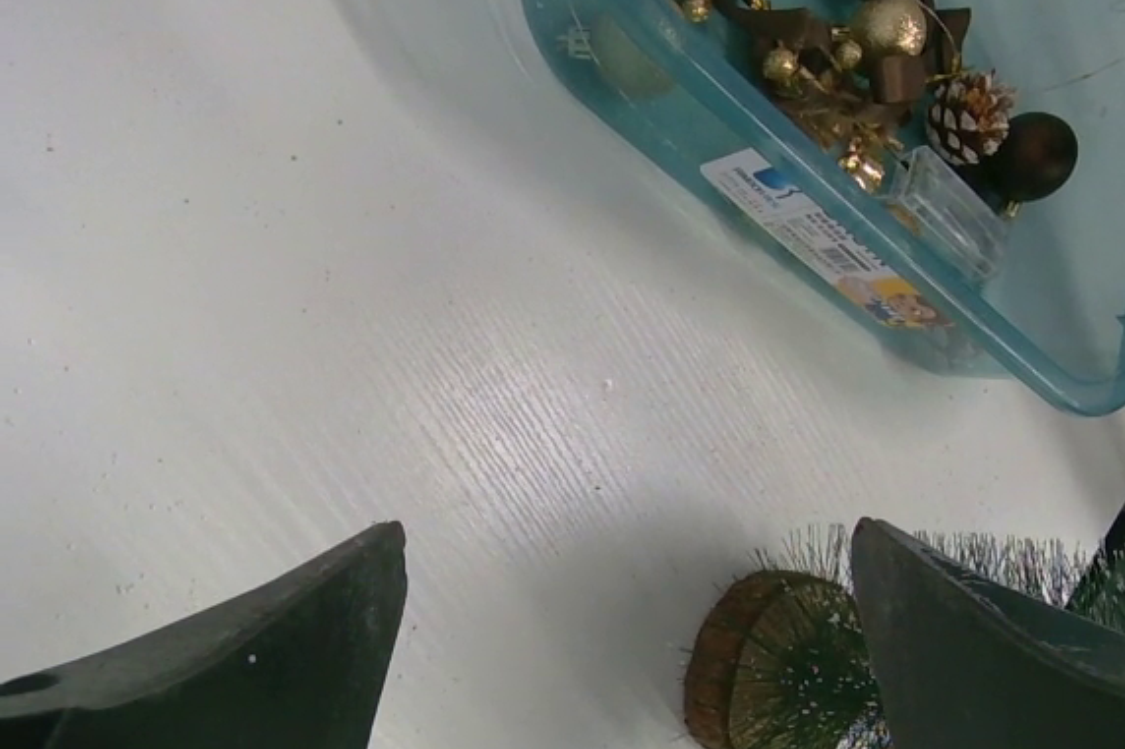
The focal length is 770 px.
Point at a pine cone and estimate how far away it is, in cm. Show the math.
Position in the image: (968, 116)
Opposite edges: (927, 119), (1007, 119)
Size in the image = 1007 − 927 = 80 px
Actual size ≈ 3.9 cm
Depth = focal length × actual size / size in the image = 770 × 3.9 / 80 = 37.5 cm
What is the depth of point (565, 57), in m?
0.281
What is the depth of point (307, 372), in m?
0.238
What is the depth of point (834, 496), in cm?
36.2
